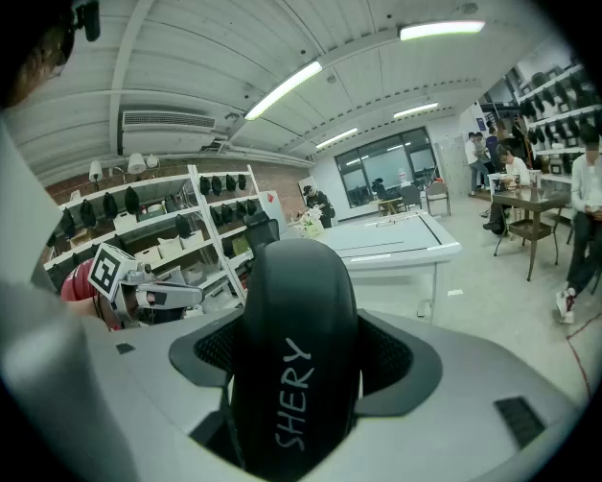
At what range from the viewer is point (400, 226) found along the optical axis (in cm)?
58.6

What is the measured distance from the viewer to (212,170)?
227.0cm

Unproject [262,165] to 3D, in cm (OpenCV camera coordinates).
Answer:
(-101.0, -194.6, 343.0)

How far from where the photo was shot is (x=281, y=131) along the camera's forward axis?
290.2cm

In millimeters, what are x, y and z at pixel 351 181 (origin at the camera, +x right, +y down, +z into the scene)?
(1970, -2312, 5254)

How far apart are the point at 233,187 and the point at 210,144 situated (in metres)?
0.990

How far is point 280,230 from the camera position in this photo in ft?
8.957

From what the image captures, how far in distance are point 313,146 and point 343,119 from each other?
164.4 cm

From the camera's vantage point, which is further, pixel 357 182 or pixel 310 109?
pixel 357 182

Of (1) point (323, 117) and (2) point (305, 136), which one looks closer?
(1) point (323, 117)

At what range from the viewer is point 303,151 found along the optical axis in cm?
446.5

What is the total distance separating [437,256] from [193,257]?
8.131 feet

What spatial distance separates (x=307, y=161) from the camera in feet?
15.237

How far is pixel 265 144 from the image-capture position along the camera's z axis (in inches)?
129.75

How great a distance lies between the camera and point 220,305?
1567 millimetres

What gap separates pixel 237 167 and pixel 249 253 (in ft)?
6.549

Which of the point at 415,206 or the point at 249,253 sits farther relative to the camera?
the point at 415,206
